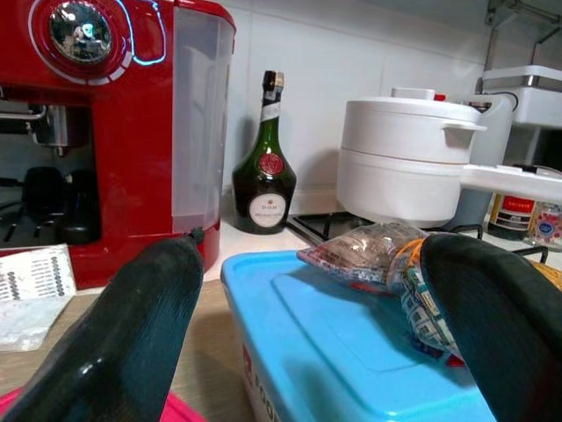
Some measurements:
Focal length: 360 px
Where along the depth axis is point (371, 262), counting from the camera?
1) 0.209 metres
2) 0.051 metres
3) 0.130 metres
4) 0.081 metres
1
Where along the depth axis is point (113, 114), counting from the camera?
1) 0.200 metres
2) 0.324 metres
2
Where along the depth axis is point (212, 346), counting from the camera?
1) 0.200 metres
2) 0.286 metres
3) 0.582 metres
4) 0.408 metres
2
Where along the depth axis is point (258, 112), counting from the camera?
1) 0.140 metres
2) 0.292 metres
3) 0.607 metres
3
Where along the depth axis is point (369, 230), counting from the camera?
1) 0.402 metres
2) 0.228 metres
2
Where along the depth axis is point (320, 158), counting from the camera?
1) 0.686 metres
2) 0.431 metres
1
